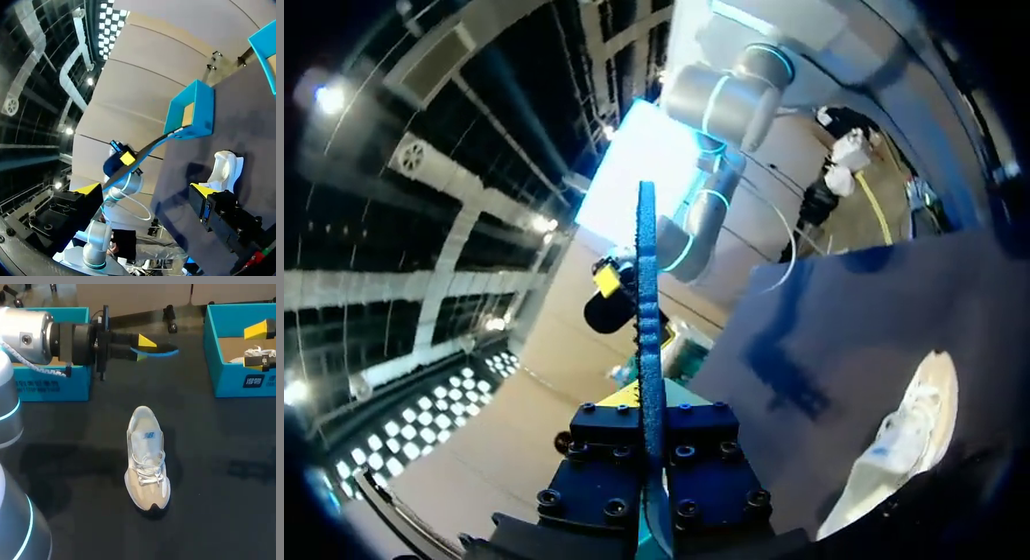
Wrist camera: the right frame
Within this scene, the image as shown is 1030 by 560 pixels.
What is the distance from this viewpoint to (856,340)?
0.36 m

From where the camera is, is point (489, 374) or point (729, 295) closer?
point (729, 295)

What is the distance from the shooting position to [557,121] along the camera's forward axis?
426.7cm

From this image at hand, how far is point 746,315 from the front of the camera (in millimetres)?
894

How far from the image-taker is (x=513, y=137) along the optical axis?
3604 millimetres

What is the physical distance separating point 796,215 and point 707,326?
4.757 ft

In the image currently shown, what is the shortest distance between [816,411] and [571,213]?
712.2 cm

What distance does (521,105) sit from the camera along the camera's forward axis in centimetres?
322.6

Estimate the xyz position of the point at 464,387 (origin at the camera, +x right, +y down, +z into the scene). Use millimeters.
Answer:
(-4969, 2664, 4607)

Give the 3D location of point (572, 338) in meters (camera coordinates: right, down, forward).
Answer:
(-0.853, 0.540, 2.441)

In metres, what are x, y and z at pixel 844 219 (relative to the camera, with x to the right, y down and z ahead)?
(1.609, -0.569, 1.576)

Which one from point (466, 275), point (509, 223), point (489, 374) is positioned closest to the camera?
point (466, 275)

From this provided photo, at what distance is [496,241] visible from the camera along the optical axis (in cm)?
487.3

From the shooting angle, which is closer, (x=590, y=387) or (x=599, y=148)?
(x=590, y=387)

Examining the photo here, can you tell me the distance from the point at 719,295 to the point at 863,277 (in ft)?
6.10

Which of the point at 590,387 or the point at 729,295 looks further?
the point at 590,387

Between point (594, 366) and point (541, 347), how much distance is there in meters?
0.63

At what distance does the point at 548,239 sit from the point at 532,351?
490.2cm

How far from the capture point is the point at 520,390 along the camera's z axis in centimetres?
229.0

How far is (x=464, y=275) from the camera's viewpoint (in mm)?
4288

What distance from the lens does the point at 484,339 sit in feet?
19.32

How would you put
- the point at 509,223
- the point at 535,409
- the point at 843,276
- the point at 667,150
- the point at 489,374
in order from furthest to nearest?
the point at 489,374 → the point at 509,223 → the point at 535,409 → the point at 667,150 → the point at 843,276

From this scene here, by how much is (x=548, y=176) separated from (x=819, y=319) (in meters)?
6.25
